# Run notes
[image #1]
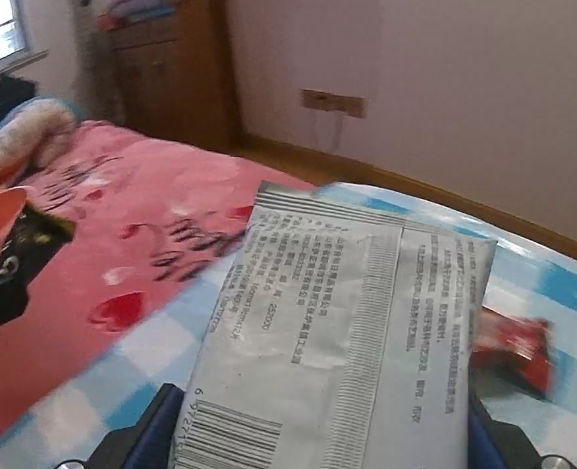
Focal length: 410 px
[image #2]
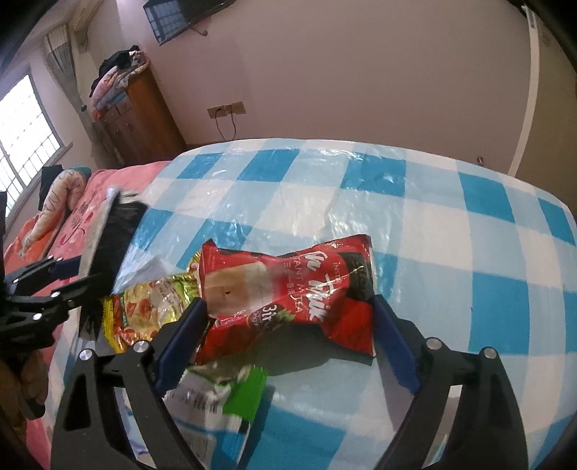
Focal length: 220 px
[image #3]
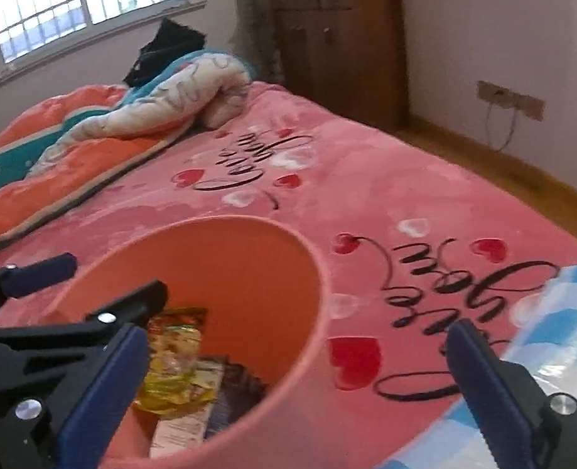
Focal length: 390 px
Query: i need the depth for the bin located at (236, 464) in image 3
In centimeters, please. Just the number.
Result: 16.5
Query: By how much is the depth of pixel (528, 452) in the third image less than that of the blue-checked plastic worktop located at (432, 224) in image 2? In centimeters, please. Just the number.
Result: 8.1
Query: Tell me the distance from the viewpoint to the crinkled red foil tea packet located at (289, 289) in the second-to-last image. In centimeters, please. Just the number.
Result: 11.0
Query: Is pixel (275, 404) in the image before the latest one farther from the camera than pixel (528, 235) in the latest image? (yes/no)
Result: No.
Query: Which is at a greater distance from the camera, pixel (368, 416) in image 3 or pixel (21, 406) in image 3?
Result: pixel (368, 416) in image 3
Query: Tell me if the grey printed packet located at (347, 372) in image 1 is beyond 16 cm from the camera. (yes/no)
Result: No.
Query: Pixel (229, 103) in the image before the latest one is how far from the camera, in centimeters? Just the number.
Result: 128.6
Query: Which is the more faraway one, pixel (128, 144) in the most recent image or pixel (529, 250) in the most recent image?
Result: pixel (128, 144) in the most recent image
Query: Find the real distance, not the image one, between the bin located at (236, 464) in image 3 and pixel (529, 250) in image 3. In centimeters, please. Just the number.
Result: 52.4
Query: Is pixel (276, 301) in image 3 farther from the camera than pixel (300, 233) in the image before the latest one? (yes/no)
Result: Yes.
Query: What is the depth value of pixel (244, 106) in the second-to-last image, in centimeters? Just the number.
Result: 126.9
